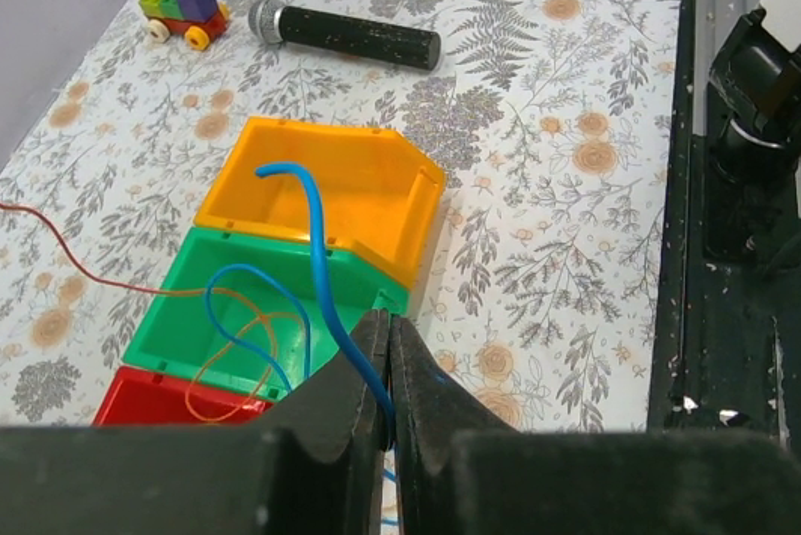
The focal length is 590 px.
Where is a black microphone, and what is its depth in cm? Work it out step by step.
Location: (350, 36)
Endpoints: (340, 53), (347, 16)
Span in pixels = sqrt((347 - 340)**2 + (53 - 16)**2) = 38 px
True span ~ 4.0 cm
Distance from the camera = focal length * true span / span in pixels = 590 * 4.0 / 38 = 62.1 cm
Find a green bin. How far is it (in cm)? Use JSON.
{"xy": [228, 344], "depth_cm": 50.3}
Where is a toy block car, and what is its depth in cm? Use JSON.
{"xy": [182, 9], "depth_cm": 69.5}
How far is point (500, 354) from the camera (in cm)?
46.4
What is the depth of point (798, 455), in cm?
39.5
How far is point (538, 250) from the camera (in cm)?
50.6
